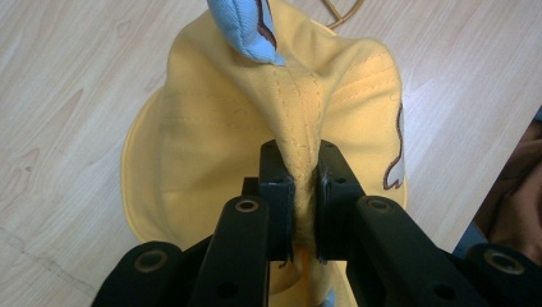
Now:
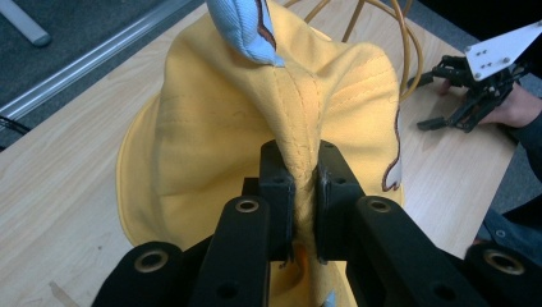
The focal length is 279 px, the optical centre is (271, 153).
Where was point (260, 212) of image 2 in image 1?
on the gripper
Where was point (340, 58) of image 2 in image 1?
moved
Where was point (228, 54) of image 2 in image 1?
moved
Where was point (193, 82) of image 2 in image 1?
moved
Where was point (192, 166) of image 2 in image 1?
moved
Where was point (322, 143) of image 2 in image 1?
moved
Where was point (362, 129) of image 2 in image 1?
moved
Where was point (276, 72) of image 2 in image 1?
moved
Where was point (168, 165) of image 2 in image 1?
moved
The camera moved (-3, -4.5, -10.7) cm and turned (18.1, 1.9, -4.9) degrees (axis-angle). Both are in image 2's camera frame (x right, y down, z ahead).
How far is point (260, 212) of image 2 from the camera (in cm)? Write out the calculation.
Same point in image 1: it moves with the camera, so can't triangulate
Depth by eye ≈ 7.1 cm
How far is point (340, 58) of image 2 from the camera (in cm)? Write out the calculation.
Same point in image 1: it moved, so can't triangulate
Depth by eye ≈ 12.9 cm
